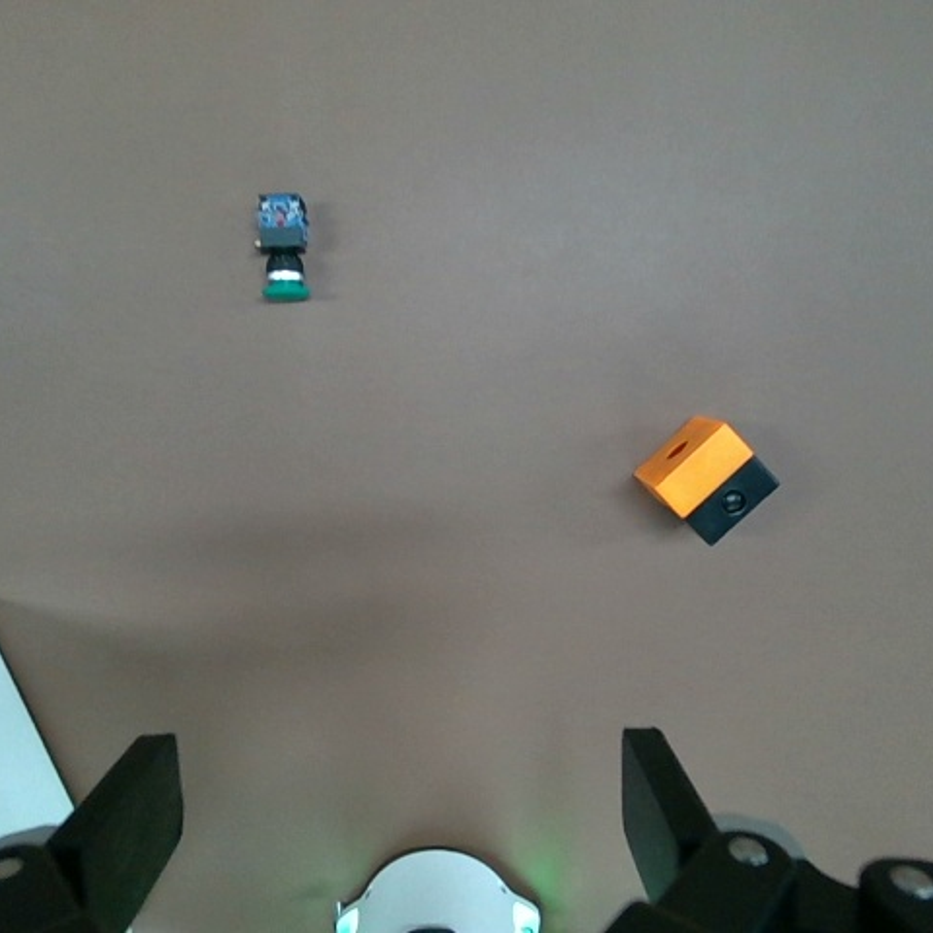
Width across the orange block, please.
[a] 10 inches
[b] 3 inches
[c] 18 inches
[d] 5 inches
b
